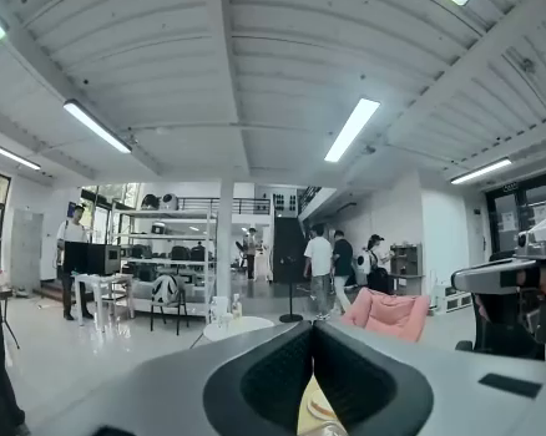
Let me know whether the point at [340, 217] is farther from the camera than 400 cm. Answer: yes
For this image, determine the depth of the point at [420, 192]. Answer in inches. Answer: approximately 112.0 in
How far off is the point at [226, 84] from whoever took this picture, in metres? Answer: approximately 1.625 m
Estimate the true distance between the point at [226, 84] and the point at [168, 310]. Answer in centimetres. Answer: approximately 334.5 cm
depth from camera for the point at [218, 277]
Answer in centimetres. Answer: approximately 338.9 cm
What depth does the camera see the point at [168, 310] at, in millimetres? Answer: approximately 2881 mm
